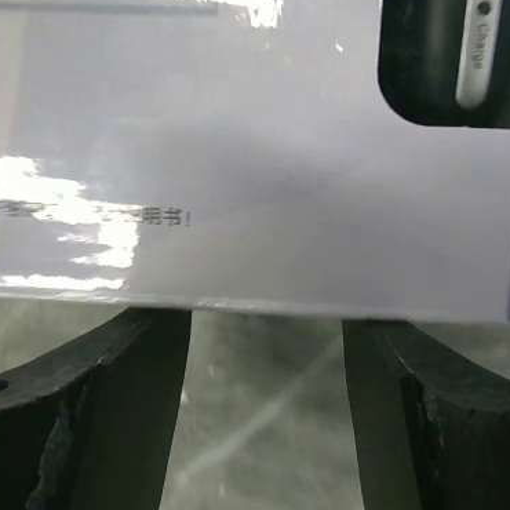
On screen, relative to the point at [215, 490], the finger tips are higher.
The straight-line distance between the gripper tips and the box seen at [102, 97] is 66mm.
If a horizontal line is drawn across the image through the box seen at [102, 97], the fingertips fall below it.
